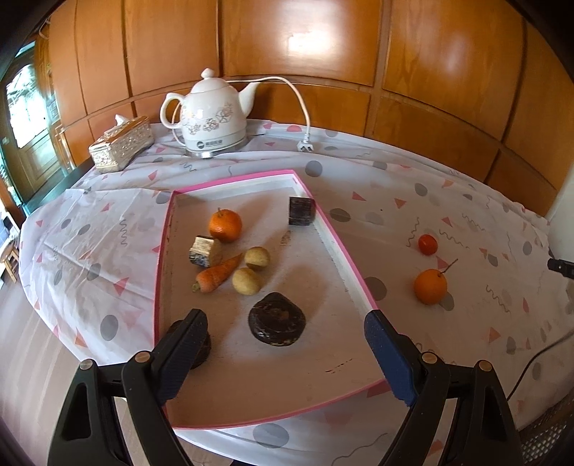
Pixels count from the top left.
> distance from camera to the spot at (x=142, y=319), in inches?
It's roughly 7.4 in from the lens.
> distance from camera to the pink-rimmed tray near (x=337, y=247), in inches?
It's roughly 9.0 in from the lens.
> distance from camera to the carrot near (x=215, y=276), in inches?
It's roughly 8.1 in from the lens.
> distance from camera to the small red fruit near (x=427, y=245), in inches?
It's roughly 10.1 in from the lens.
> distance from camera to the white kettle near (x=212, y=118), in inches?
It's roughly 14.5 in from the lens.
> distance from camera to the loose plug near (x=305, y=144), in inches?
It's roughly 16.2 in from the lens.
